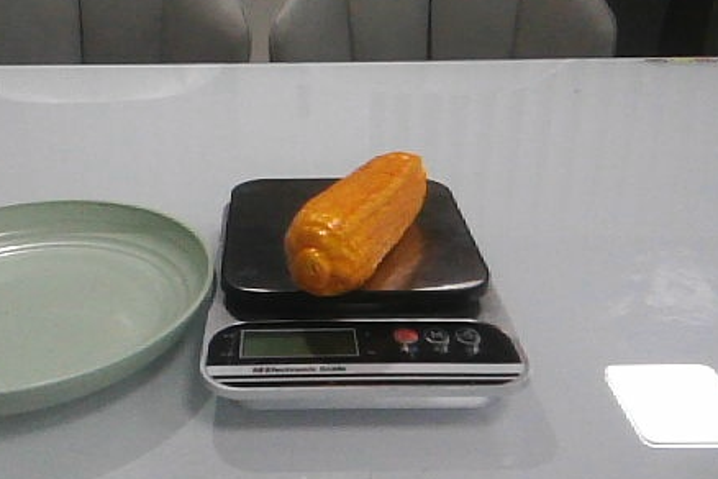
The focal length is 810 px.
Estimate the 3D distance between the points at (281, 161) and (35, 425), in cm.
35.7
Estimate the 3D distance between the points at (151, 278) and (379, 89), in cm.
46.5
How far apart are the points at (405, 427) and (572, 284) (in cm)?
17.3
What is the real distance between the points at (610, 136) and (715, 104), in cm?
16.6
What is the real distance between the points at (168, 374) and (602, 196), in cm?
36.6
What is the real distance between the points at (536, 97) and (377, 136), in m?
0.212
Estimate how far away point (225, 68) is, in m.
1.127
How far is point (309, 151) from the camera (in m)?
0.698
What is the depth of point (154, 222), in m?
0.491
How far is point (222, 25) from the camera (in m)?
1.124
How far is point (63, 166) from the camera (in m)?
0.665
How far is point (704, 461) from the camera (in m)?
0.340
